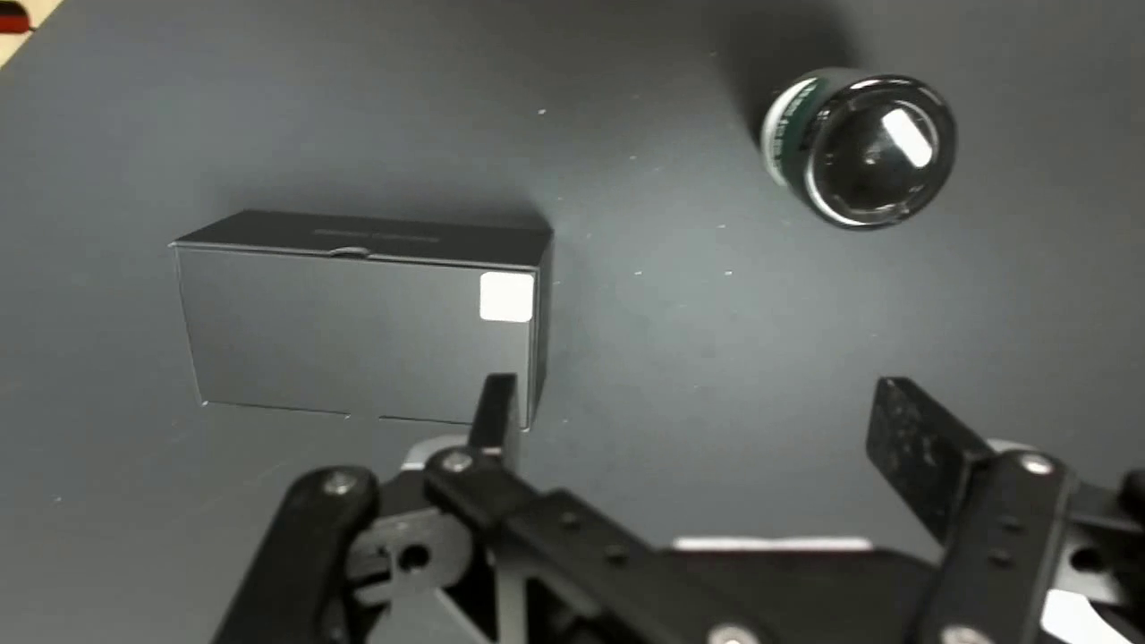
**How wide does the hand have to open to take the box in metres? Tell me briefly.**
The box is roughly 0.120 m across.

**How wide does the hand have to open to take the white sticker in metres? Tell me briefly.**
The white sticker is roughly 0.029 m across.

**Which of the bottle and the white sticker is at the front, depth-wise? Use a full sentence.**
In the comparison between the bottle and the white sticker, the closer to the camera is the bottle.

**Longest side of the box — how long in metres? Use a full sentence.**
Judging from the image, the box is about 0.204 m long.

**Find the distance between the box at column 354, row 332 and the white sticker at column 507, row 296. I need it in metres. Use a full sentence.**
distance from the box to the white sticker is roughly 0.090 m

**Which of the table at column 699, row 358 and the box is the camera farther from? Use a full sentence.**
Of the table and the box, the camera is farther from the table.

